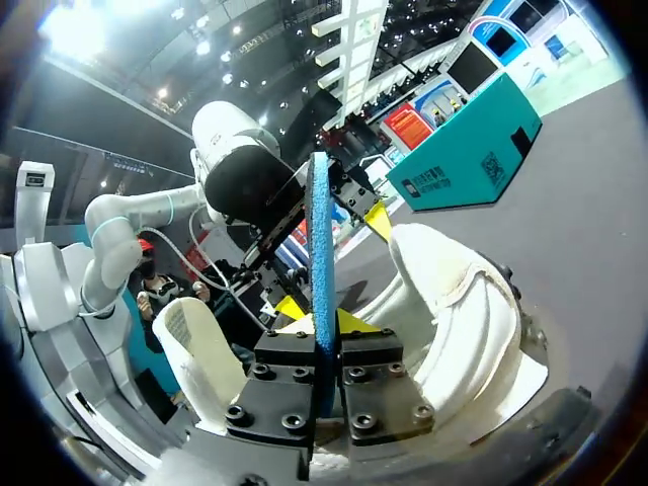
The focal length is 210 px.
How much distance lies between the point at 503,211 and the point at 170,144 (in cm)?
660.6

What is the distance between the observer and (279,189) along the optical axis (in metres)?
0.193

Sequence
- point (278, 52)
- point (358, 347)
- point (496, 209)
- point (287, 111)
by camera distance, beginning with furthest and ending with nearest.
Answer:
point (287, 111)
point (278, 52)
point (496, 209)
point (358, 347)

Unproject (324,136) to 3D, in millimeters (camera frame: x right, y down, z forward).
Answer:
(-157, -3494, 7192)

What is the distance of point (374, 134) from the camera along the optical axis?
23.230 ft

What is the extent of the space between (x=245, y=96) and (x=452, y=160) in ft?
20.951

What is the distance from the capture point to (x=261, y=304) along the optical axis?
2101mm

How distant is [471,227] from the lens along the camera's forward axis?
0.268 metres

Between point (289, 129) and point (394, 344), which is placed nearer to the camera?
point (394, 344)

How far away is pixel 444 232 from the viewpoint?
33.2cm

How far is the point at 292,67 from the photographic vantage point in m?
4.812

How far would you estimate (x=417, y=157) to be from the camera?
1.210 feet

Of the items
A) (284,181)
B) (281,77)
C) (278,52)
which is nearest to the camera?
(284,181)

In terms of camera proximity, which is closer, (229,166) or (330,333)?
(330,333)

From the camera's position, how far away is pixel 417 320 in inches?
5.02

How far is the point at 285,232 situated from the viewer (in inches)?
8.22

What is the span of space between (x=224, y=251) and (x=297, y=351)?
5615mm

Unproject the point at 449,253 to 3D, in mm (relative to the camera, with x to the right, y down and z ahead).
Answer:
(46, 8, 72)

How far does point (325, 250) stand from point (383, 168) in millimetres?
7752

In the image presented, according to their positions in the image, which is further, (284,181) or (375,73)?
(375,73)

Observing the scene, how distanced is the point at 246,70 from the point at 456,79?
6176mm

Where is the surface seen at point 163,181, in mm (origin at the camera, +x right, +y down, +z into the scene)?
(-4949, -1545, 4907)

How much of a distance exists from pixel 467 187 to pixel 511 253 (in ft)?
0.576
